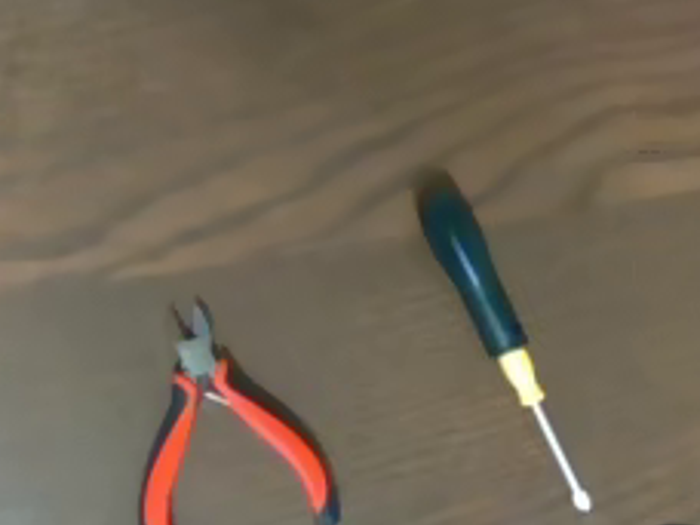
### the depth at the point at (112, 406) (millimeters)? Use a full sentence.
The point at (112, 406) sits 415 mm from the camera.

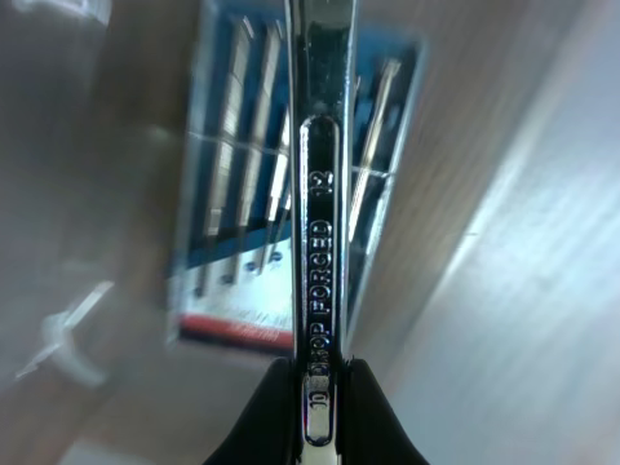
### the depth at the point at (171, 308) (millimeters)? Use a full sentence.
The point at (171, 308) sits 187 mm from the camera.

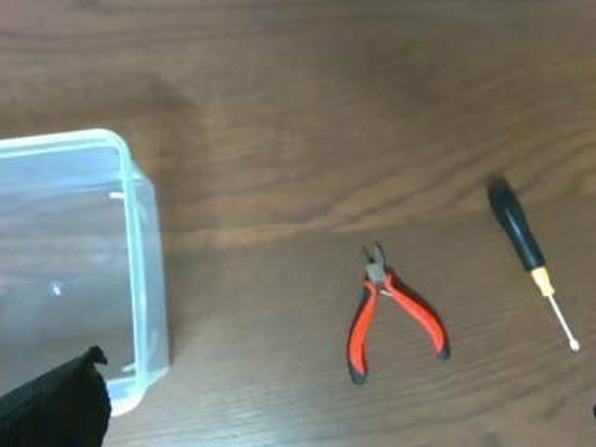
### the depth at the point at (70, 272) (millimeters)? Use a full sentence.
The point at (70, 272) sits 445 mm from the camera.

